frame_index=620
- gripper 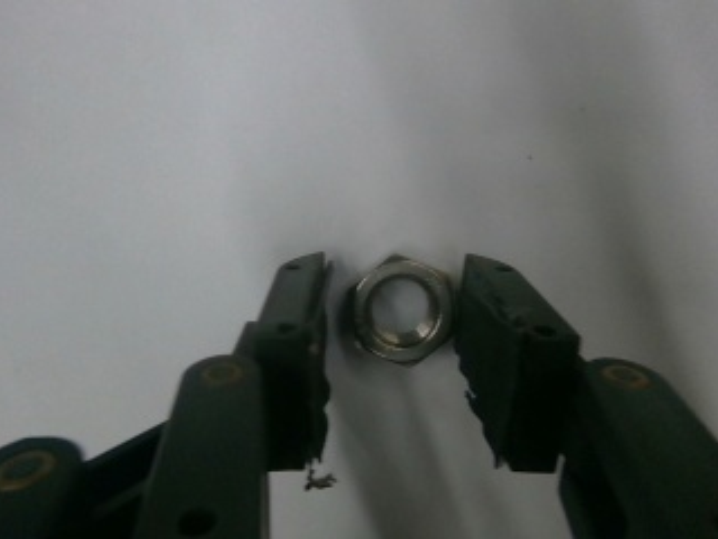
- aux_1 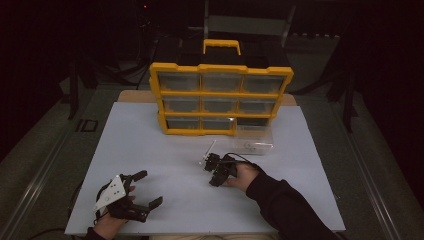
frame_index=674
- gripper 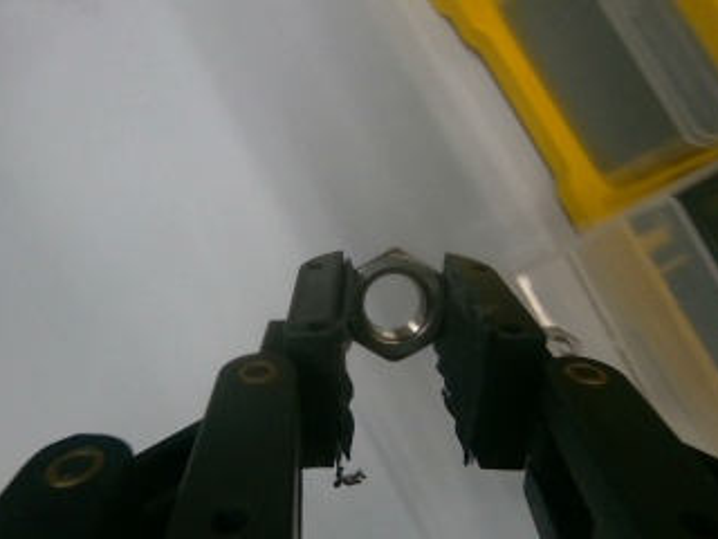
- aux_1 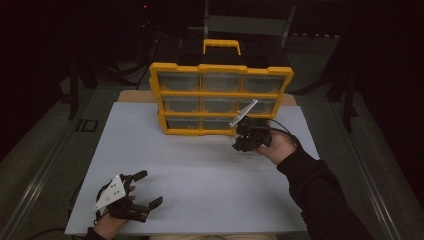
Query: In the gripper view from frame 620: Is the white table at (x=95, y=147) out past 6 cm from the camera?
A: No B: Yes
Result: B
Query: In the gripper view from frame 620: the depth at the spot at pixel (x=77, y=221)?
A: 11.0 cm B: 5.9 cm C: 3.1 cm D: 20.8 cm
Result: A
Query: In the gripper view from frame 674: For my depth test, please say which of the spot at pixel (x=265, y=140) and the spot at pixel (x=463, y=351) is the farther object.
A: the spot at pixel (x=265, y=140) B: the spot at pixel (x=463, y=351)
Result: A
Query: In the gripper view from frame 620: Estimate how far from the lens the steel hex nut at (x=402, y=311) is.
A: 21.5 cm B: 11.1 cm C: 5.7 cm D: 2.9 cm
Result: B
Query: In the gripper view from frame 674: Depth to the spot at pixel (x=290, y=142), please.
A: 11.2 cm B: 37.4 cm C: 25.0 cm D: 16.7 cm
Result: C
